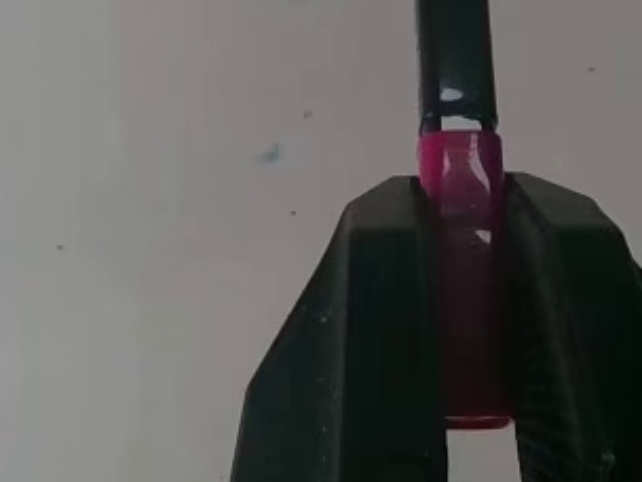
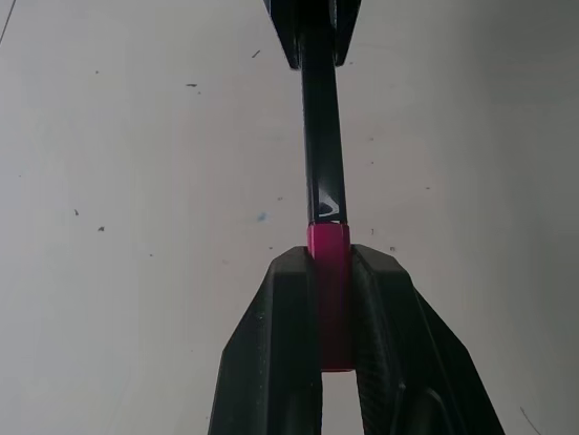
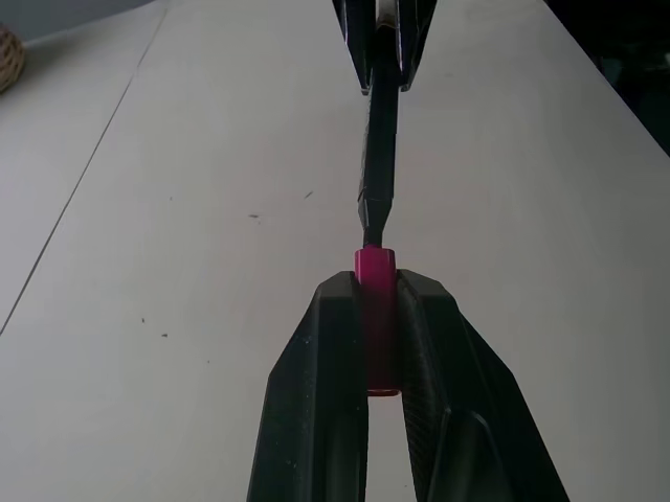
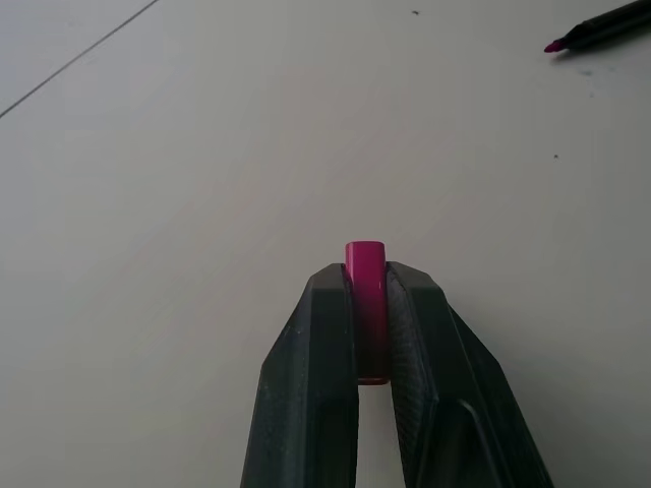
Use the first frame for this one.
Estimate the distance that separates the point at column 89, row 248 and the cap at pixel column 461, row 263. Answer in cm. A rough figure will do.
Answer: 10 centimetres
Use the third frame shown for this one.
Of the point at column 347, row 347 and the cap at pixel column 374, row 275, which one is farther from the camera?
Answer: The cap at pixel column 374, row 275
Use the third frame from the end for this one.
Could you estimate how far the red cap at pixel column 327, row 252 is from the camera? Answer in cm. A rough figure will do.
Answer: 9 centimetres
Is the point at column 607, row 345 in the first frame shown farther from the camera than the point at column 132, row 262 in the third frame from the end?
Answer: No
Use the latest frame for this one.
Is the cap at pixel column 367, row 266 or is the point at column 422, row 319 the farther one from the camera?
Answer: The cap at pixel column 367, row 266
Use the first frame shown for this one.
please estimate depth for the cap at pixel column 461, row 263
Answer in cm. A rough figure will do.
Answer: 9 centimetres
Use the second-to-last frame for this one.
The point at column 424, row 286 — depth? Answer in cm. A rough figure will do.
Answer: 8 centimetres
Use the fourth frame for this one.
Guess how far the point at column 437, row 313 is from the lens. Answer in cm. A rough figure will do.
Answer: 7 centimetres
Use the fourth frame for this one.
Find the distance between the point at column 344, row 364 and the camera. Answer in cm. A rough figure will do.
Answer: 6 centimetres
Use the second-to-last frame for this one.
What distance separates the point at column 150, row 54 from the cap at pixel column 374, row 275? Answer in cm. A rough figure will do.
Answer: 44 centimetres
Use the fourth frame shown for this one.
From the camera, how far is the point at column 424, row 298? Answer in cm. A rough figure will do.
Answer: 7 centimetres
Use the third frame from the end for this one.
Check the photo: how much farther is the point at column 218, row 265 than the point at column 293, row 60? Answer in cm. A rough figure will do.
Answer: 4 centimetres
